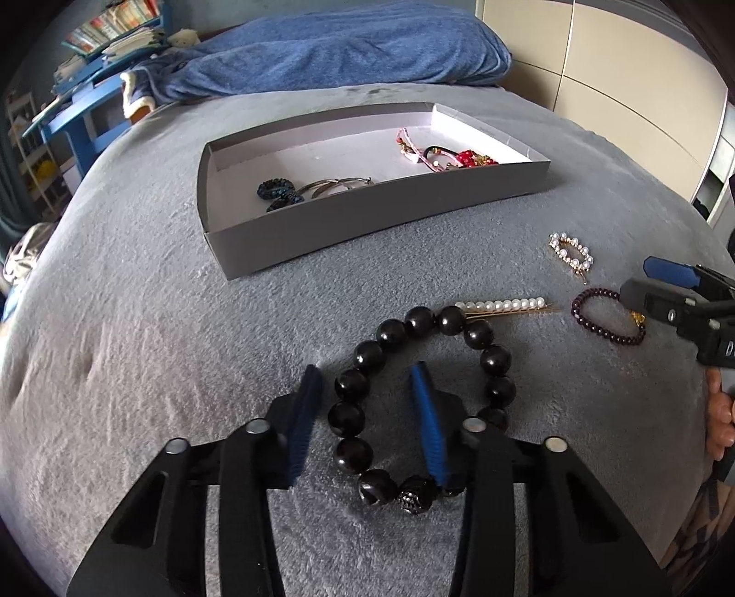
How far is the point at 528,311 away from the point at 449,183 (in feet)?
0.314

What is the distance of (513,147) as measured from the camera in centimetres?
23.8

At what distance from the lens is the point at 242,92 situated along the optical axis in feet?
2.075

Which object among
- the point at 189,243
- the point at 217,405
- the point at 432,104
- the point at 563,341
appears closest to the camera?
the point at 217,405

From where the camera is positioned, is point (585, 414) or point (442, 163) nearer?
point (585, 414)

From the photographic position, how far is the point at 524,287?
0.495ft

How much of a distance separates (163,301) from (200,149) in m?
0.293

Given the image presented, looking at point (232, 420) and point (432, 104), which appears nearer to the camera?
point (232, 420)

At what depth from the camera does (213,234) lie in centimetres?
12.1

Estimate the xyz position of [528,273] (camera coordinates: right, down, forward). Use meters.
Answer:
(0.101, -0.019, 0.158)

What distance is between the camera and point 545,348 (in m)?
0.125

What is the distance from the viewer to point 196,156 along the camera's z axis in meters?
0.290

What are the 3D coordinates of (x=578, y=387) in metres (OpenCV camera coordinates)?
(0.106, 0.042, 0.109)

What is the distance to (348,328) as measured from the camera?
0.133 meters

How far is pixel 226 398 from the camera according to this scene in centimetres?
10.9

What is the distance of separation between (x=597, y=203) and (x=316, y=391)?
1.166ft

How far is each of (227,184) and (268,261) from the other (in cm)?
13.7
